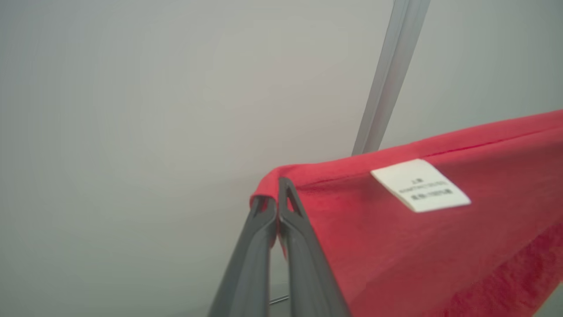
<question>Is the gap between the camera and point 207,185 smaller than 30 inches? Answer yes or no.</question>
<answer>yes</answer>
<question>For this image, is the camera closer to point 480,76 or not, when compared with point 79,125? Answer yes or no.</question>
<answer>no</answer>
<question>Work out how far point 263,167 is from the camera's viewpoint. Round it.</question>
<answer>That's 14 inches.</answer>
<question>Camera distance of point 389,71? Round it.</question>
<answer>It's roughly 14 inches from the lens.</answer>
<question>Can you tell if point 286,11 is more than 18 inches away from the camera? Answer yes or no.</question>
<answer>no</answer>
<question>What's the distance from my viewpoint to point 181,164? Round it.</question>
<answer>Around 12 inches.</answer>
